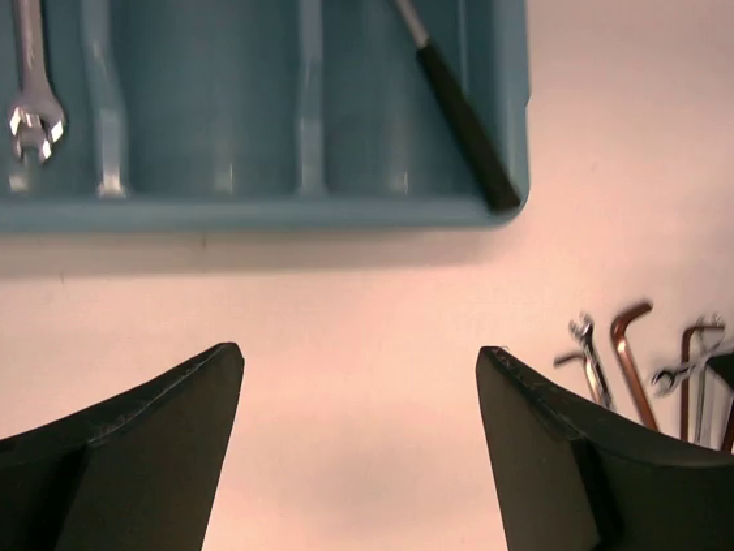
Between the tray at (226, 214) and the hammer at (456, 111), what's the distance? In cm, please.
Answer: 15.4cm.
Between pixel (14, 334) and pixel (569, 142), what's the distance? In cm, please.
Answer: 44.5cm.
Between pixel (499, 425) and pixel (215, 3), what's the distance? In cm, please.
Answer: 35.6cm.
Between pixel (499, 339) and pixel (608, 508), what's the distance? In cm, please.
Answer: 35.7cm.
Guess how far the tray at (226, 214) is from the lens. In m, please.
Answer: 0.284m.
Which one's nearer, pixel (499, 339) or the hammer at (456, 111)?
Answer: The hammer at (456, 111).
